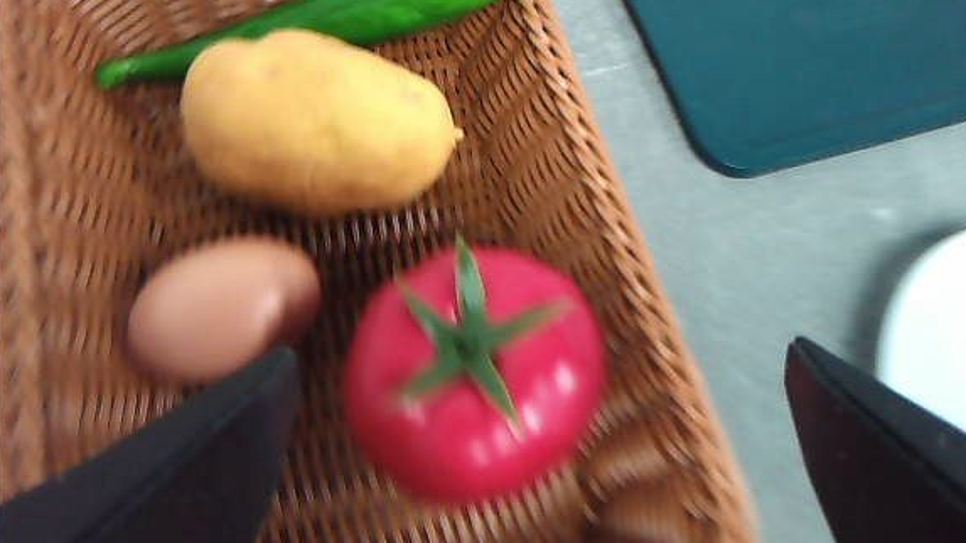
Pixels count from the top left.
- If this photo were rotated 90 degrees clockwise, would the yellow potato located at 316,122 end up nearer the top or bottom?
- Top
- From which side should air be blown at the brown egg located at 220,307 to move it away from the photo's middle, left or right?
- Right
- Swiping the yellow potato located at 316,122 away from the gripper: left or right, from the camera's view?
- Left
- Horizontally speaking, is the brown egg located at 220,307 between the tomato located at 474,368 and the left edge of the image?
- Yes
- I want to add a text label beside the green pepper located at 358,5 on its side away from the gripper. Should it go to the left or right of the green pepper located at 358,5?
- Left
